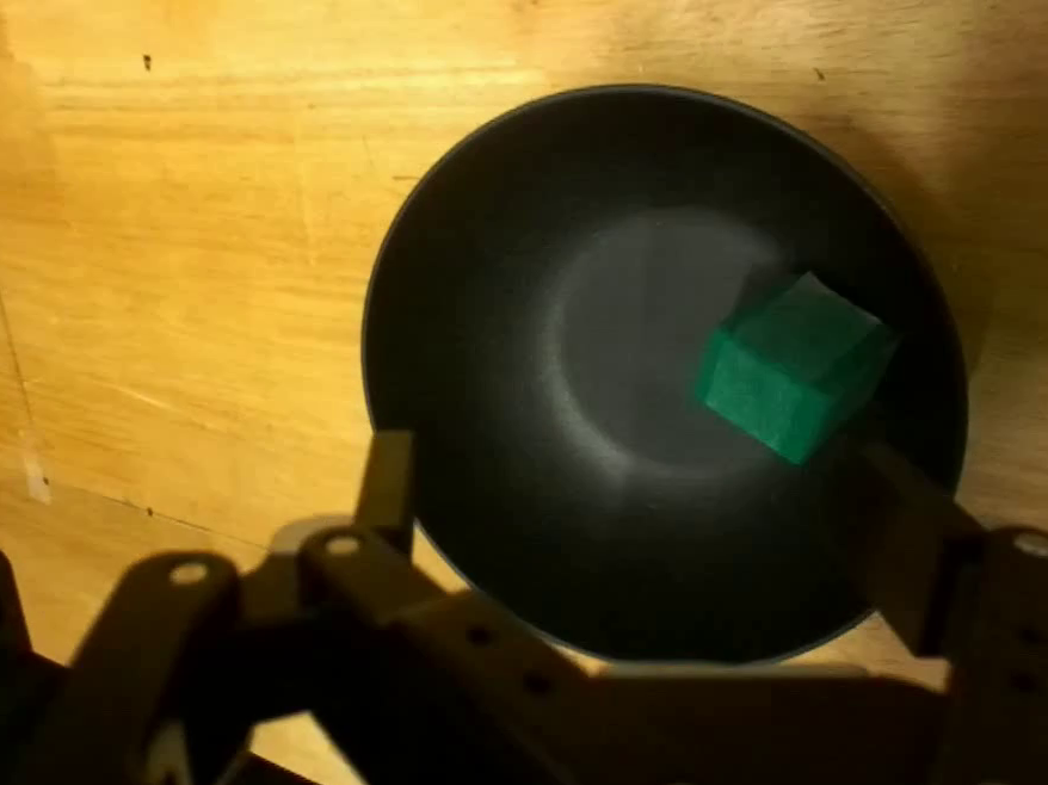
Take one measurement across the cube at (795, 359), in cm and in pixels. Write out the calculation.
Physical size ≈ 4.6 cm
Opposite edges: (746, 434), (839, 294)
Size in pixels = √((839 − 746)² + (434 − 294)²) = 168 px
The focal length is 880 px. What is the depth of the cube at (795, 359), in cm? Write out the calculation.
Depth = focal length × physical size ÷ size in pixels = 880 × 4.6 ÷ 168 = 24.1 cm
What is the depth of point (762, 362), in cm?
22.5
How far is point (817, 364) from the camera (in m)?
0.222
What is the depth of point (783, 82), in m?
0.255
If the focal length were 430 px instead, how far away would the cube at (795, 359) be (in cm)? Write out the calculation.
Depth = focal length × physical size ÷ size in pixels = 430 × 4.6 ÷ 168 = 11.8 cm
